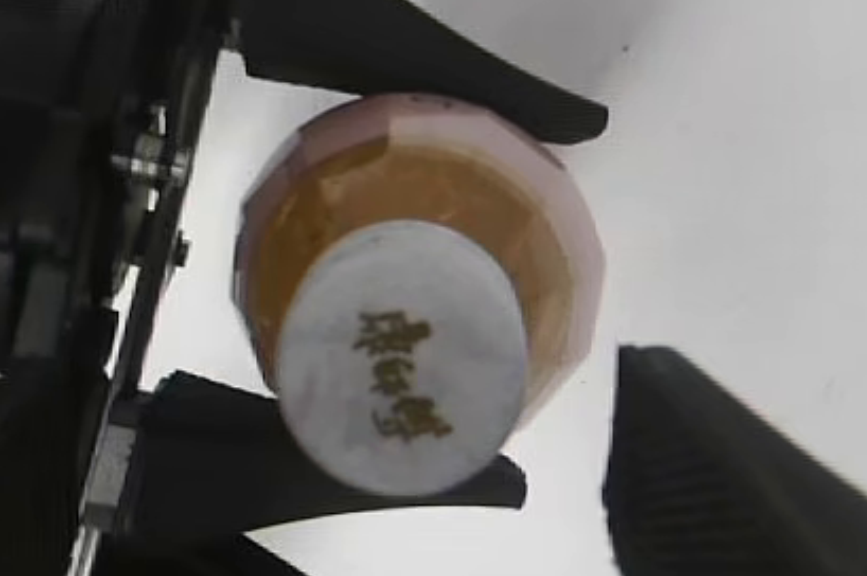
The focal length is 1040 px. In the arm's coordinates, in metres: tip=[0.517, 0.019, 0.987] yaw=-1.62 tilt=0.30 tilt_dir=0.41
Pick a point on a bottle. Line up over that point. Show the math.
Bottle: at (418, 278)
Spot straight below the gripper: (344, 431)
Gap right in the picture ≈ 0.008 m
Gap up in the picture ≈ 0.018 m
Picture right, in the arm's axes = (cos(yaw), sin(yaw)) = (cos(-1.62), sin(-1.62)) = (-0.049, -0.999)
Picture up, in the arm's axes = (-sin(yaw), cos(yaw)) = (0.999, -0.049)
Move = gap right × picture right + gap up × picture up = 0.008 × (-0.049, -0.999) + 0.018 × (0.999, -0.049) = (0.018, -0.009) m
Goal = tip + move = (0.517, 0.019) + (0.018, -0.009) = (0.535, 0.010) m
Length of the move = √(0.018² + (-0.009)²) = 0.02012 m
Lined up to begin with (within 0.02 m)? 0.02012 ≥ 0.02, so no
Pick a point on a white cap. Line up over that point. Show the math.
White cap: at (403, 346)
Spot straight below the gripper: (344, 431)
Gap right in the picture ≈ 0.006 m
Gap up in the picture ≈ 0.011 m
Picture right, in the arm's axes = (cos(yaw), sin(yaw)) = (cos(-1.62), sin(-1.62)) = (-0.049, -0.999)
Picture up, in the arm's axes = (-sin(yaw), cos(yaw)) = (0.999, -0.049)
Move = gap right × picture right + gap up × picture up = 0.006 × (-0.049, -0.999) + 0.011 × (0.999, -0.049) = (0.011, -0.007) m
Goal = tip + move = (0.517, 0.019) + (0.011, -0.007) = (0.528, 0.012) m
Length of the move = √(0.011² + (-0.007)²) = 0.013 m
Lined up to begin with (within 0.02 m)? 0.013 < 0.02, so yes
